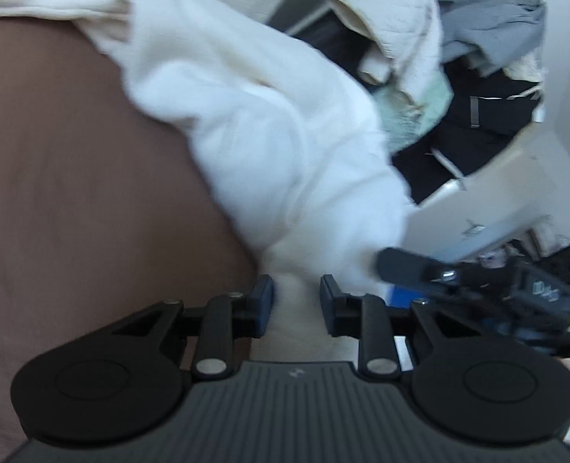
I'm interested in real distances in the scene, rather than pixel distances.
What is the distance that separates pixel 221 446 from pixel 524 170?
126.89 inches

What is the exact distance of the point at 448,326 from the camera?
8.1 cm

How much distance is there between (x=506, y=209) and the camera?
2.368 meters

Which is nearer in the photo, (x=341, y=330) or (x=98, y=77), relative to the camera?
(x=341, y=330)

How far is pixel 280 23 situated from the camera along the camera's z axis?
73.5 cm

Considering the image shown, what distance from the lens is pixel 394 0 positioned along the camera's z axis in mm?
543

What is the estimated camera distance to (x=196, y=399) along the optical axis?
5.2 centimetres

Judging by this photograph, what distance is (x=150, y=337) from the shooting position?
0.072 meters

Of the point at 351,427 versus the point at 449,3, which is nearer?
the point at 351,427

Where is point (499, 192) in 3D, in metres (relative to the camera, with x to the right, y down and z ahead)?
(2.206, -0.389, 2.392)

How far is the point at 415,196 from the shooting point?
1.673 metres

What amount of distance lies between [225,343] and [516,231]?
3309 millimetres

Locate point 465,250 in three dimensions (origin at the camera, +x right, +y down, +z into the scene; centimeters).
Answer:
(196.9, 22.3, 274.8)

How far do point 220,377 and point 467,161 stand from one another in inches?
63.00

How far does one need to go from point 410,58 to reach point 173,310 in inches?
35.65

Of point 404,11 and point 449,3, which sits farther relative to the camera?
point 449,3

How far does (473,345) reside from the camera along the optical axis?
0.063 meters
